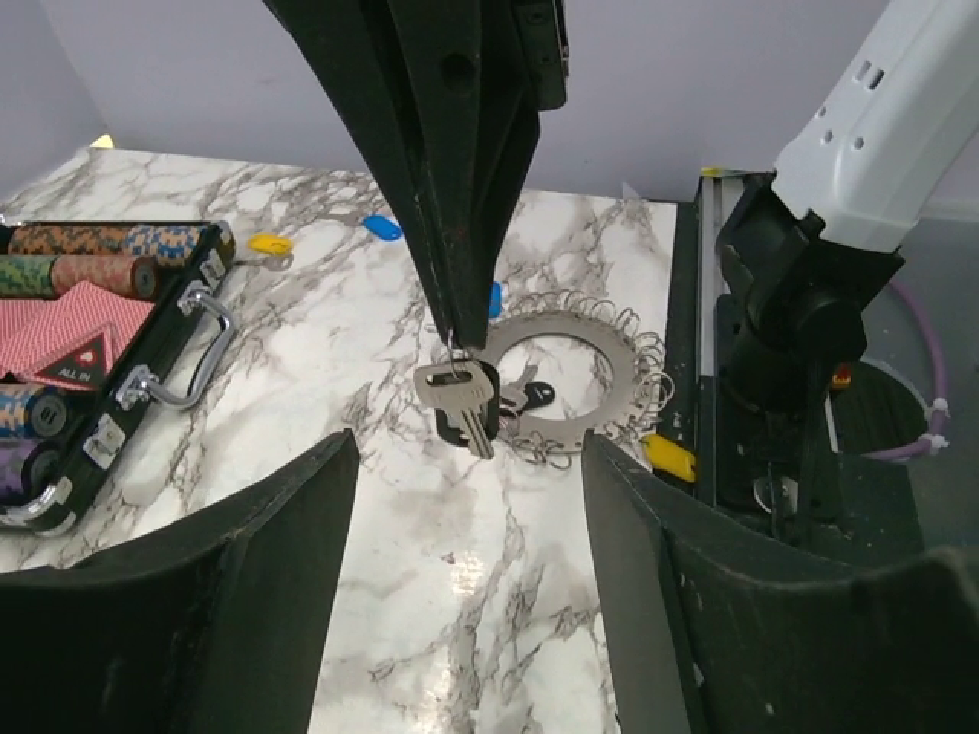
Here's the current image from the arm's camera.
Which side border of the image, right or left, has less space between it and the yellow-tagged key @ 667,457?
right
If someone meant to list the yellow-tagged key @ 667,457 and the silver key @ 439,389 from left to right but mistakenly went right to left, which would they name first, the silver key @ 439,389 or the yellow-tagged key @ 667,457?
the yellow-tagged key
